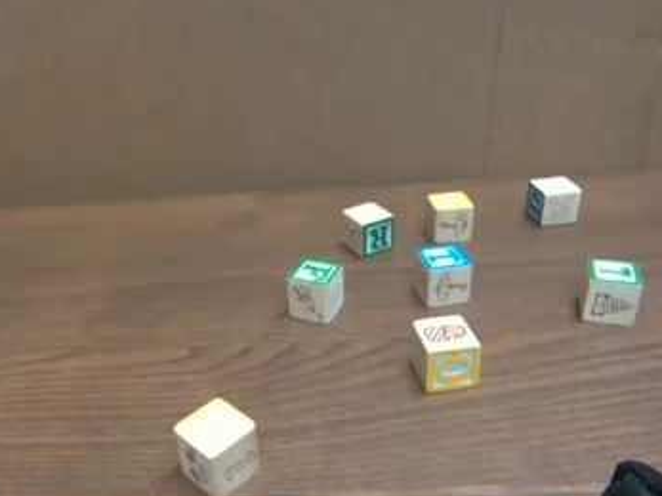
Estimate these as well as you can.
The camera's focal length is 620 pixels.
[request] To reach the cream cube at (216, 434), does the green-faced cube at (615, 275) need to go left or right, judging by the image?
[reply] left
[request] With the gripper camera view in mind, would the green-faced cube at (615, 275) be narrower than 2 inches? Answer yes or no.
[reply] yes
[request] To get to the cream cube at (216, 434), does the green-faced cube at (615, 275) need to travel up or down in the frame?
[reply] down
